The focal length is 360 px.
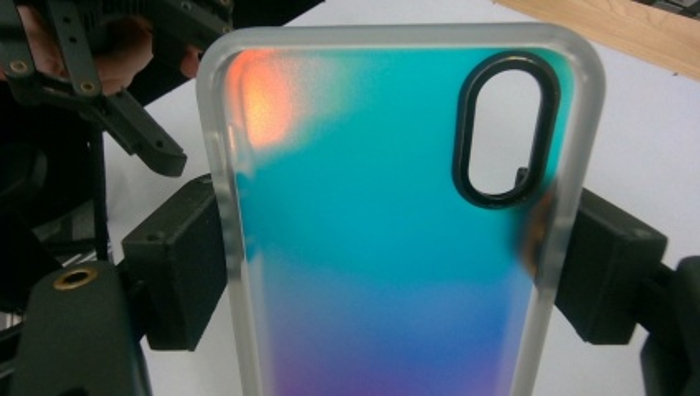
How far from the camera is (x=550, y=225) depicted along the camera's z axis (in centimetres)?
7.7

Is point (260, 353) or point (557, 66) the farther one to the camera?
point (260, 353)

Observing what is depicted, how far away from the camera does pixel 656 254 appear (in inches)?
2.53

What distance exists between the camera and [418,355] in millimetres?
92

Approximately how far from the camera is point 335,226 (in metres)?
0.08

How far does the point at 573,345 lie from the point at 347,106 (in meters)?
0.22

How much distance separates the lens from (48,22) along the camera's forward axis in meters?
0.16

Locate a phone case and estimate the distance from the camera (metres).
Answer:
(388,248), 0.082 metres

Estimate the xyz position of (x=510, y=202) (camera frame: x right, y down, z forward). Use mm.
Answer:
(35, 1, 76)

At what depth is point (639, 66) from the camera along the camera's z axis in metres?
0.31

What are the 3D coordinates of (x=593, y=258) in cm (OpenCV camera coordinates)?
(4.9, 1.2, 7.1)

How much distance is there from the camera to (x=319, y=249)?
0.08m

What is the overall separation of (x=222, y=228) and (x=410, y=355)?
0.186 ft

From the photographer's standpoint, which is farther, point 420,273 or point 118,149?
point 118,149

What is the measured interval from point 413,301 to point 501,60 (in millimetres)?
56

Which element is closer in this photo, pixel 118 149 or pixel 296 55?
pixel 296 55

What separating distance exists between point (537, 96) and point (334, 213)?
312mm

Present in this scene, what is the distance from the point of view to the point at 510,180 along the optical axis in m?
0.28
